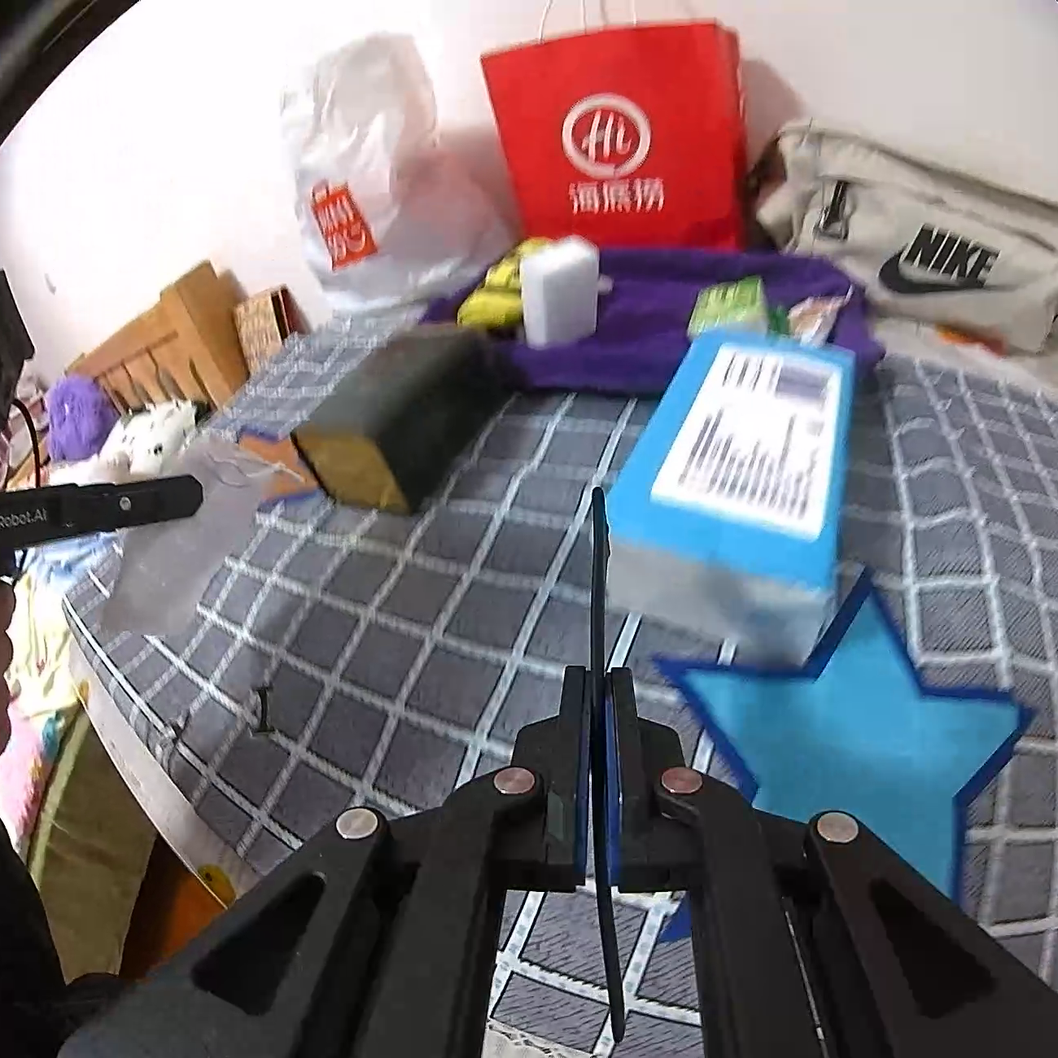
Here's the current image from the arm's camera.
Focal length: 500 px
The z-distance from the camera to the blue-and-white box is 7.0 inches.
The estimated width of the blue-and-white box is 3.4 inches.
